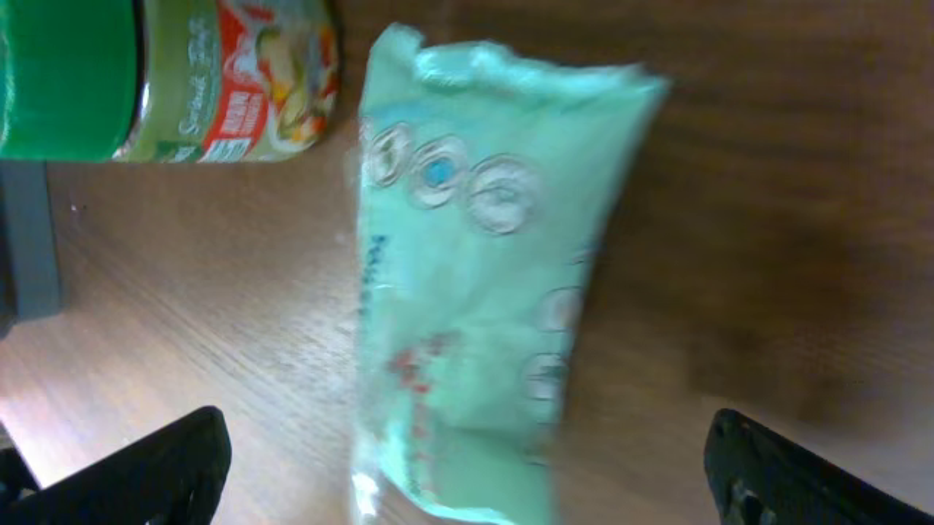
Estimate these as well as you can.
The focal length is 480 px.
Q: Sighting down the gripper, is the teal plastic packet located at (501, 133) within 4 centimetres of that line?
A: No
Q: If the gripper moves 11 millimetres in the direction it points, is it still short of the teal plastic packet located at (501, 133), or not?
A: Yes
